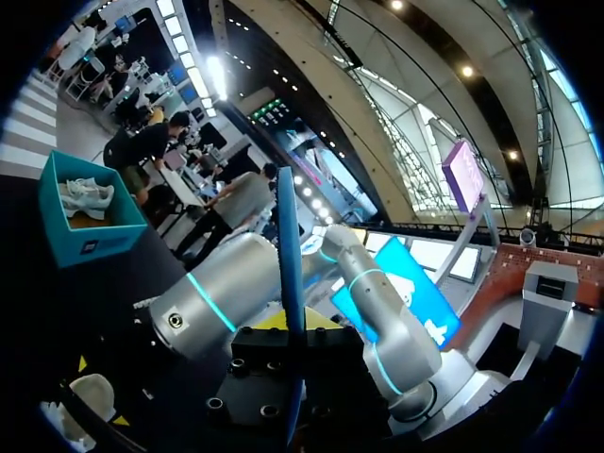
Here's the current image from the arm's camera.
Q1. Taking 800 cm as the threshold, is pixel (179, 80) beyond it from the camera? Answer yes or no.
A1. No.

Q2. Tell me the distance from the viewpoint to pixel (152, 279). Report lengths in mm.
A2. 578 mm.

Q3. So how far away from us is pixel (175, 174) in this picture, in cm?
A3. 195.0 cm.

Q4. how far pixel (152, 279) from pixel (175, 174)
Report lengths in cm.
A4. 185.9 cm.

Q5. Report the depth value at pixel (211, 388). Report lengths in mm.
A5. 423 mm.

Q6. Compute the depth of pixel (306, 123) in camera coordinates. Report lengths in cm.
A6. 606.3 cm.

